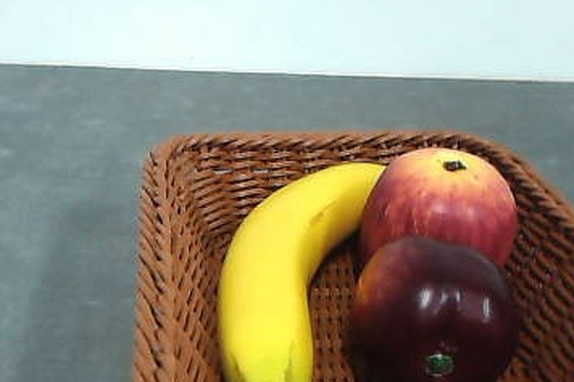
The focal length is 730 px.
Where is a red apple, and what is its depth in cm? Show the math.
Location: (440, 197)
Endpoints: (366, 201), (518, 209)
Size in pixels = sqrt((518 - 366)^2 + (209 - 201)^2) = 152 px
True size: about 6.8 cm
Depth = focal length * true size / size in pixels = 730 * 6.8 / 152 = 32.7 cm
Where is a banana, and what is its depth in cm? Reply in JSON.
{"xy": [270, 290], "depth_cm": 29.0}
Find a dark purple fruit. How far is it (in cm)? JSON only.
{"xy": [432, 313], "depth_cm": 27.3}
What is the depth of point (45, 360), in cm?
33.2
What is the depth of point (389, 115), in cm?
62.8
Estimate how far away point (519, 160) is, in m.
0.383
